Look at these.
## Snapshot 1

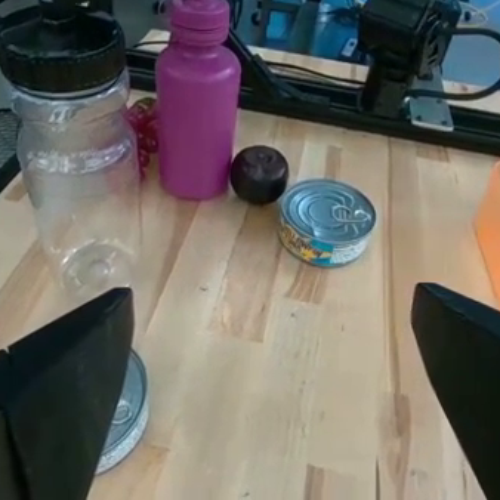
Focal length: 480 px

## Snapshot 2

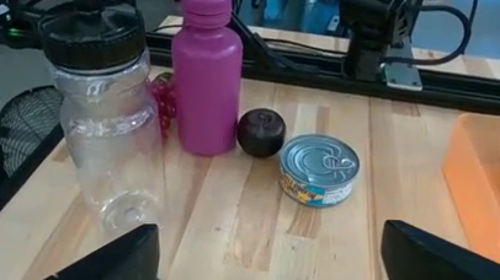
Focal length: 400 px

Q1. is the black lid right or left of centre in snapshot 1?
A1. left

